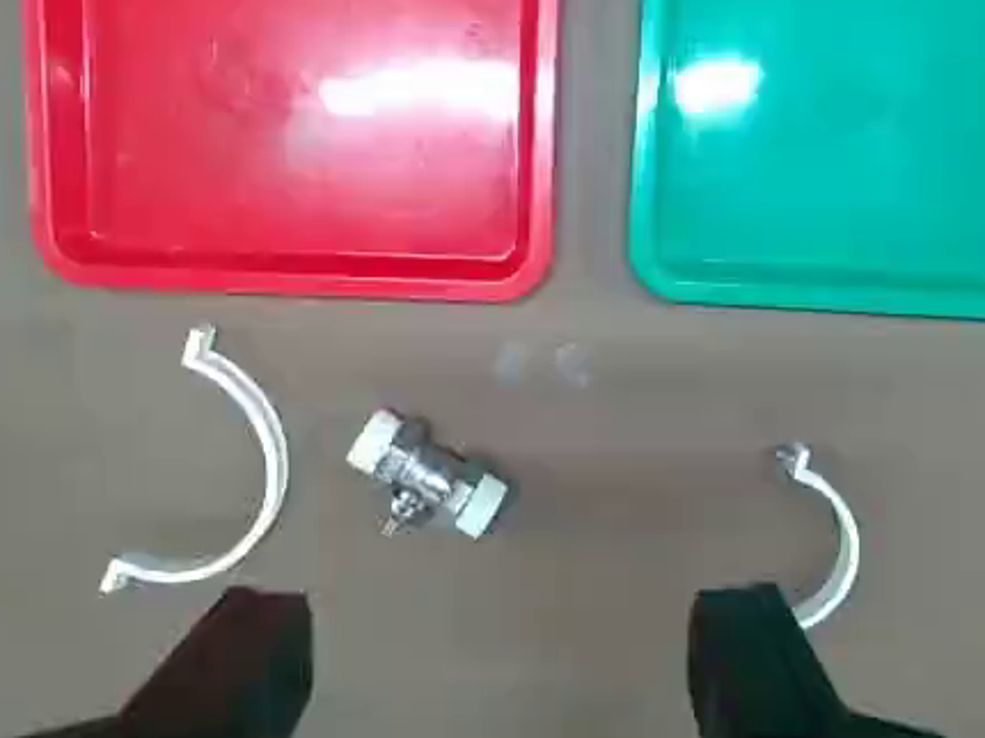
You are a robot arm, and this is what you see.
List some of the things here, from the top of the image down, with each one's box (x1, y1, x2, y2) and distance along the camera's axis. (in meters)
metal valve fitting: [346, 410, 509, 539], 0.566 m
white curved plastic part: [783, 445, 859, 630], 0.600 m

